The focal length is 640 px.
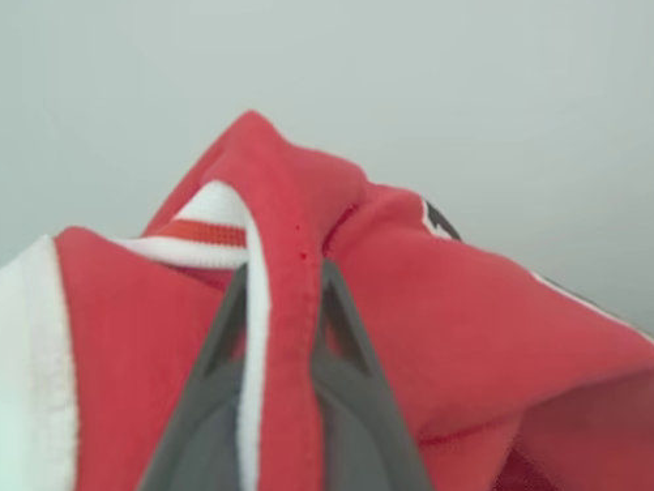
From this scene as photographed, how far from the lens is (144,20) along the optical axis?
48.7cm

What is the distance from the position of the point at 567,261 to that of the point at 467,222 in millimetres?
79

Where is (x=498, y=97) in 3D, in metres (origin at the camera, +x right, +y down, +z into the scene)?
(0.117, -0.102, 0.448)

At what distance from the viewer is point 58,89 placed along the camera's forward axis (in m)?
0.537

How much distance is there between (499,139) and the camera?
461 millimetres

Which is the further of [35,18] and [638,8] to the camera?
[35,18]

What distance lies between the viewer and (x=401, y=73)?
45.8 cm

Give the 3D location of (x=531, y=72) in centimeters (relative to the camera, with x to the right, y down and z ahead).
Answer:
(13.6, -11.5, 43.5)

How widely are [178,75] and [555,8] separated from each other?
0.279 metres

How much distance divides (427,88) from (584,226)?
0.502ft

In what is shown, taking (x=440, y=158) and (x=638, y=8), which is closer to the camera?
(x=638, y=8)

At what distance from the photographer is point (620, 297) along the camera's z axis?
0.494 metres

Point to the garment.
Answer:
(482, 378)

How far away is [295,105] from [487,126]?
142 millimetres

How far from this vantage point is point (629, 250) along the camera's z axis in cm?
47.5

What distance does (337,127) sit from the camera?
48.9 centimetres

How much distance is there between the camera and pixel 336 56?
0.463m
